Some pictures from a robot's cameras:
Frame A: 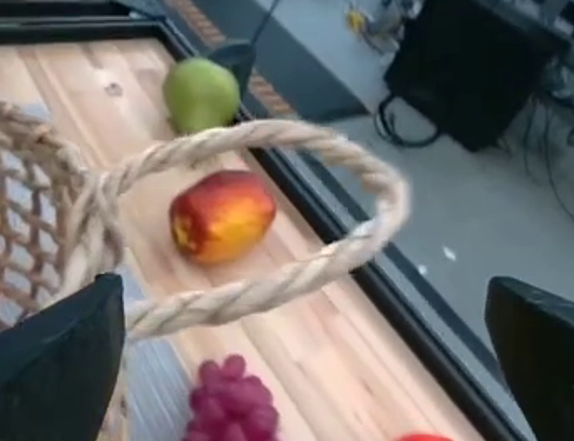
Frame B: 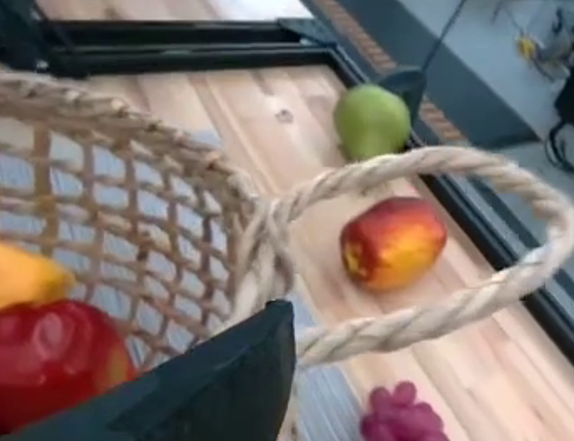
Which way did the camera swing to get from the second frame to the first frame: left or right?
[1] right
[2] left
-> [1] right
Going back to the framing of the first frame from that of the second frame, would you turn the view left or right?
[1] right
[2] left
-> [1] right
